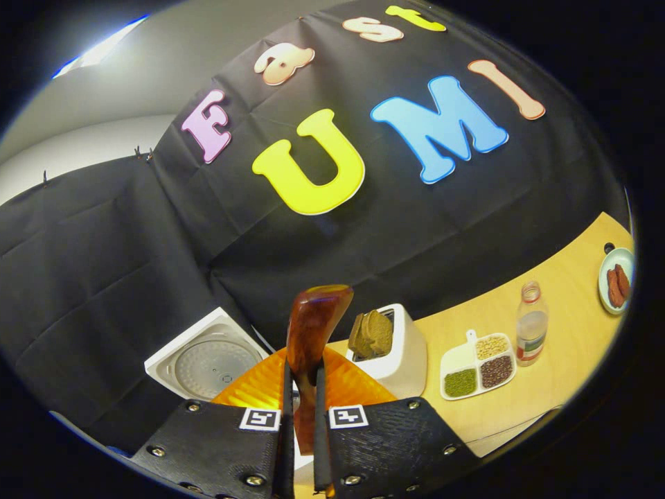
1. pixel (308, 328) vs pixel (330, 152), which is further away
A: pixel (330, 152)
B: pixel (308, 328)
A: pixel (330, 152)
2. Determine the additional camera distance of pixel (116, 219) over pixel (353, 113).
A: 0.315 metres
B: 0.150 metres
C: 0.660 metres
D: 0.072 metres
B: 0.150 metres
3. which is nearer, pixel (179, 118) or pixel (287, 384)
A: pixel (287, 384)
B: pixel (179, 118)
A: pixel (287, 384)
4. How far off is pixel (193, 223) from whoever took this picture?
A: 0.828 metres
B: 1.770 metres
A: 0.828 metres
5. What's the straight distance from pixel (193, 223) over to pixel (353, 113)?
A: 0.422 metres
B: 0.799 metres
B: 0.799 metres
